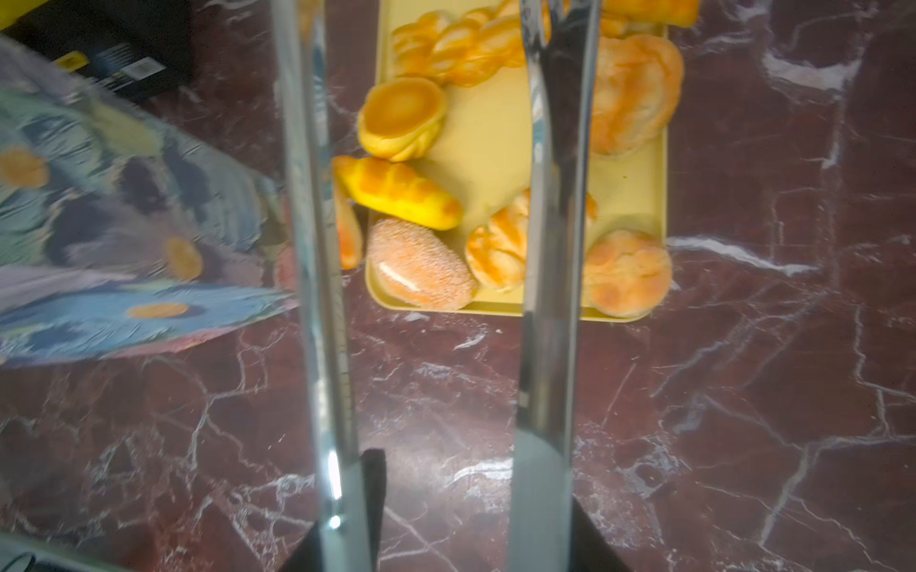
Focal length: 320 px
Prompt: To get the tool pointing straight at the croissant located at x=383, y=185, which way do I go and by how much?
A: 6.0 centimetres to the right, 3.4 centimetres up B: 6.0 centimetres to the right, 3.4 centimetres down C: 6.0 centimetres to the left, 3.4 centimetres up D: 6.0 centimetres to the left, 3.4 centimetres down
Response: C

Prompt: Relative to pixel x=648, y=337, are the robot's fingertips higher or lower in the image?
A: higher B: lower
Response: B

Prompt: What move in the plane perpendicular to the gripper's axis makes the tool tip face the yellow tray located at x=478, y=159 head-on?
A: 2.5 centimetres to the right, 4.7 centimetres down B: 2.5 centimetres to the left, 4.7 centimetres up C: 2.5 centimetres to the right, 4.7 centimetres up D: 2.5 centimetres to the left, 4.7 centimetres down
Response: C

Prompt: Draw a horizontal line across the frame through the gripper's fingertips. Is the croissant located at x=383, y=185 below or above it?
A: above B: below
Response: A

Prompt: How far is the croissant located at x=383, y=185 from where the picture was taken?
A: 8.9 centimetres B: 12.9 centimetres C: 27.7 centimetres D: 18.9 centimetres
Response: C

